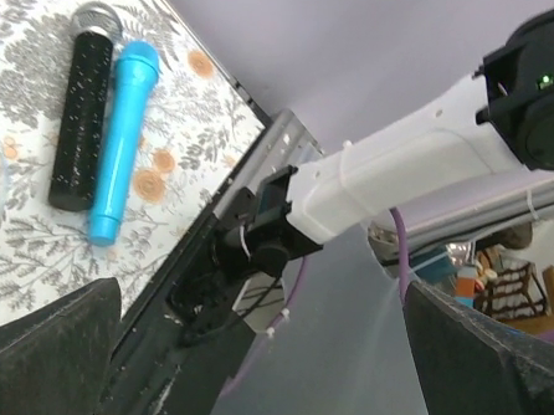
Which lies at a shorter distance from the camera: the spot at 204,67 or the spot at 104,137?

The spot at 104,137.

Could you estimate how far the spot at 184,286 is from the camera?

50.8 centimeters.

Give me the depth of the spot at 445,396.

11.7 centimeters.

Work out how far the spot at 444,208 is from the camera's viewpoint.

77.6 centimeters.

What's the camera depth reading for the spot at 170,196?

54.6 centimeters.

